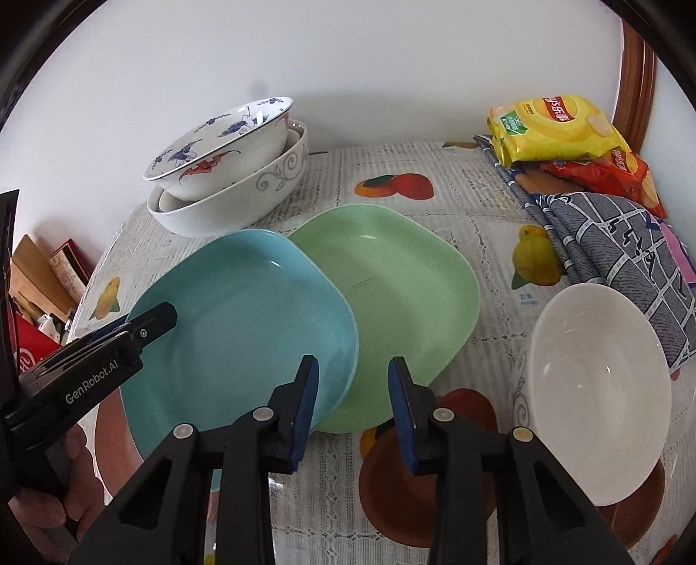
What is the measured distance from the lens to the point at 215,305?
162 millimetres

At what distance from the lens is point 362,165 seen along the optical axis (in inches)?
11.85

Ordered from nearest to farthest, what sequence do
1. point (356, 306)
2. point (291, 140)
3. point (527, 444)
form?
point (527, 444) < point (356, 306) < point (291, 140)

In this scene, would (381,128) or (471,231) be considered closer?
(471,231)

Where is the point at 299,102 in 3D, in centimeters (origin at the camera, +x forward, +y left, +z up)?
(29.0, 7.4, 26.4)

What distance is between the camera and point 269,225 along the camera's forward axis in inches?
10.09

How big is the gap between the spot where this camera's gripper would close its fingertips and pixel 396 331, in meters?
0.056

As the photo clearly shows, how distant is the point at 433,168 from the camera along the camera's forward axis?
11.12 inches

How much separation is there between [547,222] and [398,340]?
0.610 feet

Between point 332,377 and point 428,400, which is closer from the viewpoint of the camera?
point 428,400

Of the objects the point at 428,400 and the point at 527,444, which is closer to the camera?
the point at 527,444

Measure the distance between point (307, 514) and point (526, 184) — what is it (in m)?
0.357

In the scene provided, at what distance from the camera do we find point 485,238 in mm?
207

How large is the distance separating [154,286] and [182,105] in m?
0.318

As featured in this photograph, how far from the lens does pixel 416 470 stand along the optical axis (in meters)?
0.065

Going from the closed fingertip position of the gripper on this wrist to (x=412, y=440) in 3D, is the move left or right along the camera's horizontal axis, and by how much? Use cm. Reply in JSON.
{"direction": "right", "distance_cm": 1.7}

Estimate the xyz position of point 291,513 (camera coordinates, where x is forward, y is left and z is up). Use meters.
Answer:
(0.118, 0.037, -0.129)

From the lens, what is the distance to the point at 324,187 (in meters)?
0.282

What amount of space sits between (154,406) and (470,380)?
195 mm

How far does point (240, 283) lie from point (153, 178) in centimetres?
14.6

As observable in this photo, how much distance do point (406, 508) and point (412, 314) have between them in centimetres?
12.3

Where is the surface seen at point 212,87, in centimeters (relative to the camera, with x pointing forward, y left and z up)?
(24.8, 19.7, 29.1)

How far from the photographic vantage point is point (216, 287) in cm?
16.7

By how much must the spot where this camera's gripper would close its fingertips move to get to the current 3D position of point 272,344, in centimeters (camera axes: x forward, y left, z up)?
(1.6, 4.7, 0.9)

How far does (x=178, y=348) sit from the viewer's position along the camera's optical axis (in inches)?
5.85

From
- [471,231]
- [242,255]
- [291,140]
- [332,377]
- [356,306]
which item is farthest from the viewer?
[291,140]

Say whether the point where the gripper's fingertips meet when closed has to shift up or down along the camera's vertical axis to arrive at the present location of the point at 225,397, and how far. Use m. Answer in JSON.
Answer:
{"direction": "down", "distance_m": 0.021}
